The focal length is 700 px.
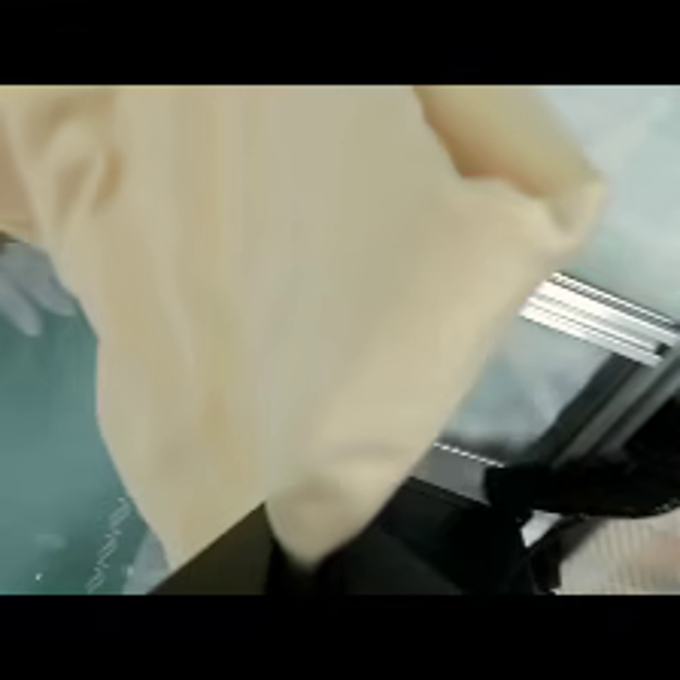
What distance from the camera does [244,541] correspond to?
15.7 centimetres

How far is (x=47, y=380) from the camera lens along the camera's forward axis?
405 millimetres

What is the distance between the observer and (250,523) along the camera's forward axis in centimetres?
16.9
